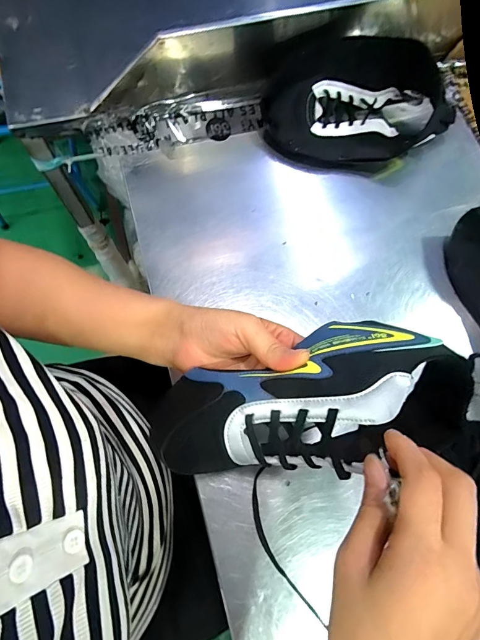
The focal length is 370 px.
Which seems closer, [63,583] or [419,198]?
[63,583]

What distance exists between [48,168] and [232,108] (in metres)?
0.290

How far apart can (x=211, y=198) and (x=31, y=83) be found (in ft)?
0.965

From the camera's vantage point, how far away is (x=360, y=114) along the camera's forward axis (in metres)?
0.532

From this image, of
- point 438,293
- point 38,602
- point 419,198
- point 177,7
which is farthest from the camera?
point 177,7

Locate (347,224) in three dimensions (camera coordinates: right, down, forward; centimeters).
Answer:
(14.0, -12.4, 48.0)

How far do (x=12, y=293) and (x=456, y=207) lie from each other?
1.763ft

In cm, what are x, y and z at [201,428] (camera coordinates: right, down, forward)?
(-2.8, 7.9, 27.0)

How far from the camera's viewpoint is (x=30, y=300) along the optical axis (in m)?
0.318

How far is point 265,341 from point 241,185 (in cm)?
28.4

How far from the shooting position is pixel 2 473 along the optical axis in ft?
0.629

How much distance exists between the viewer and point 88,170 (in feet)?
3.963

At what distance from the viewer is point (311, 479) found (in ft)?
1.255

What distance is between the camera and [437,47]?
1.841ft

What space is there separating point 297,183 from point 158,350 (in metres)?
0.308

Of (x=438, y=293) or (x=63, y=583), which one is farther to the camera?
(x=438, y=293)

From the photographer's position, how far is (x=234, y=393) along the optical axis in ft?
0.877

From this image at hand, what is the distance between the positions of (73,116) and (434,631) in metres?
0.607

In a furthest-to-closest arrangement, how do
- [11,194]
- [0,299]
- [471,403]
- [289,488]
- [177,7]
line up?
[11,194], [177,7], [289,488], [0,299], [471,403]

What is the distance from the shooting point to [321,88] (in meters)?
0.506

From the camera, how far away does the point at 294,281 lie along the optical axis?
45.4cm

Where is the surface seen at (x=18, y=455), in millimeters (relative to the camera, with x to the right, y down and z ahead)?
(-121, 74, 201)

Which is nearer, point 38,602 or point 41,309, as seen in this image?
point 38,602
